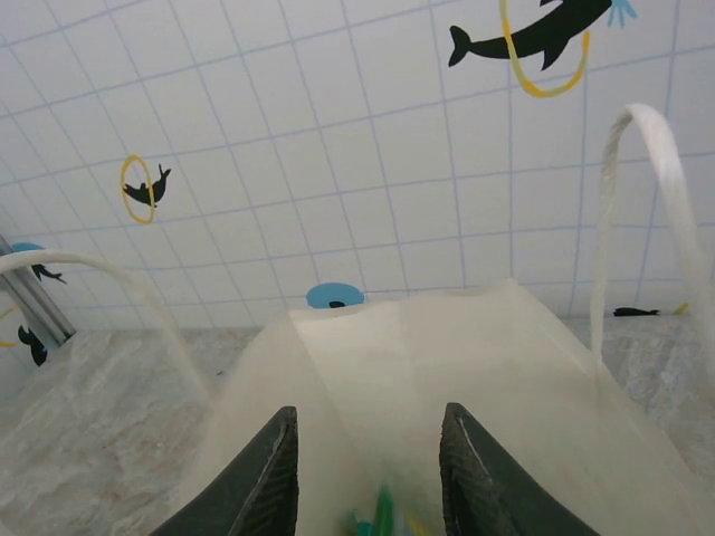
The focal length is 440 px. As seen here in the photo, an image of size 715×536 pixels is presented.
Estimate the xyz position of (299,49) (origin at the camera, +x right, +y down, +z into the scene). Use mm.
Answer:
(-65, -230, 457)

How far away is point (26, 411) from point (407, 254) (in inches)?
24.04

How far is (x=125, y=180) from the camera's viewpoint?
0.606 meters

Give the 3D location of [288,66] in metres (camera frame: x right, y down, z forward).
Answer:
(-0.079, -0.218, 0.470)

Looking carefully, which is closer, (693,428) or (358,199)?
(693,428)

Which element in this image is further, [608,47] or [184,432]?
[184,432]

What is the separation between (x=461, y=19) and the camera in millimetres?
409

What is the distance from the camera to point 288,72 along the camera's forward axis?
18.62 inches

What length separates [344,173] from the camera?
20.76 inches

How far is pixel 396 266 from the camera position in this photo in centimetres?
58.7

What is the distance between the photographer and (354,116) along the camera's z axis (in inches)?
19.09

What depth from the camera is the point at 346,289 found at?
0.630 metres

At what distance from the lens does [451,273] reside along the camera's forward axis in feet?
1.880

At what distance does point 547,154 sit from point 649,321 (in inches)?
9.19

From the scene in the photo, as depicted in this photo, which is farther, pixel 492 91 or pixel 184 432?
pixel 184 432

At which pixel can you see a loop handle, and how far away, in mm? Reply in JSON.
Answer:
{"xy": [638, 201], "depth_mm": 465}

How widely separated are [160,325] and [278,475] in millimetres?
768

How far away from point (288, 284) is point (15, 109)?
43.2 cm
